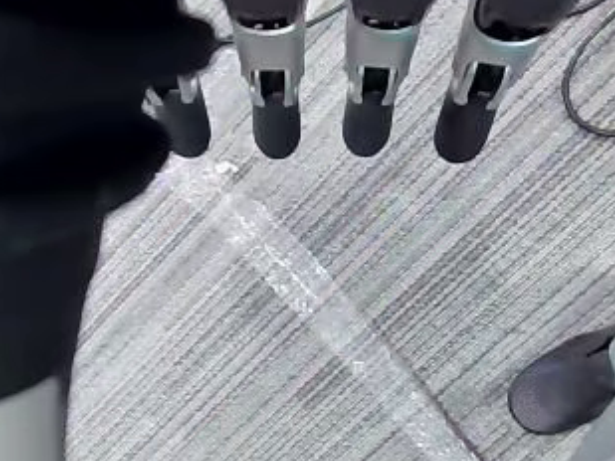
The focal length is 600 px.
Find the difference in distance from the camera, the point at 580,32 versus the point at 397,2. No need to be exact.

~493 mm

How much distance separates the camera from the point at 134,241? No need to be exact.

~704 mm

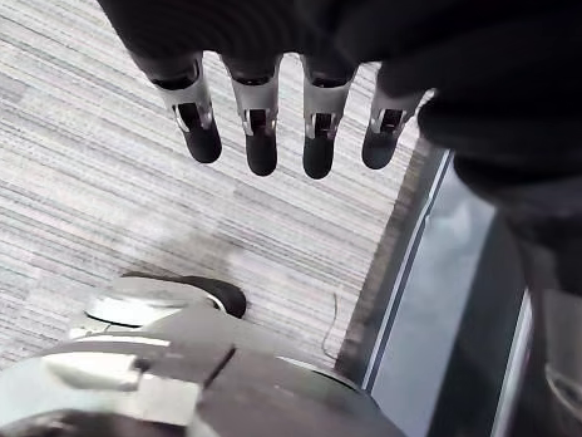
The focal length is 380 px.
Find the difference in distance from the camera, the point at 104,248 versus the point at 432,427. No need to be exact.

~86 mm

How much distance separates the camera from the point at 373,359? No need to be exact.

~451 mm

